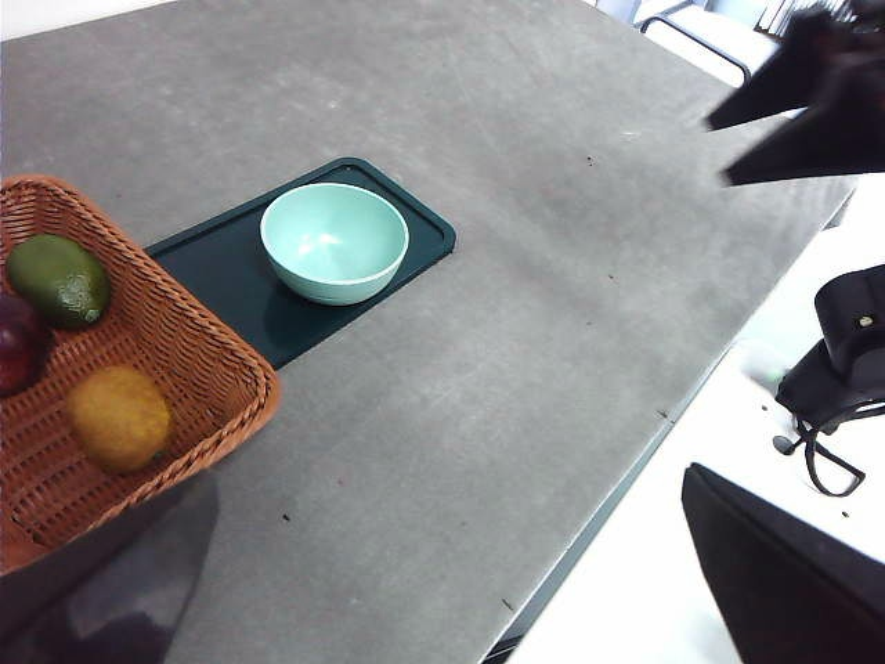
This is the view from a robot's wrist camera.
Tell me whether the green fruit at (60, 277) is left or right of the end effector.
Left
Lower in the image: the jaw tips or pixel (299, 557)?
Pixel (299, 557)
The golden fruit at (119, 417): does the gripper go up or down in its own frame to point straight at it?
Down
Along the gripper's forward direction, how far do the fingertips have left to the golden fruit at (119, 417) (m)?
0.239 m
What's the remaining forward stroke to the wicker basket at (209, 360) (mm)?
297 mm
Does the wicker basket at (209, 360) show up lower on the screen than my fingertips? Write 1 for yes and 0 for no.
0
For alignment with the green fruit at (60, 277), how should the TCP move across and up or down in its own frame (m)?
0.272 m to the left / 0.046 m down
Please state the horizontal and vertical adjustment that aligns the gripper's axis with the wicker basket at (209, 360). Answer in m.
0.170 m to the left / 0.100 m down
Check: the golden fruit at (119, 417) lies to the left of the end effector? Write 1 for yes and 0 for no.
1
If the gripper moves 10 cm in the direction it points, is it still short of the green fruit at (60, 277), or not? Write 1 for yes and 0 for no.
1
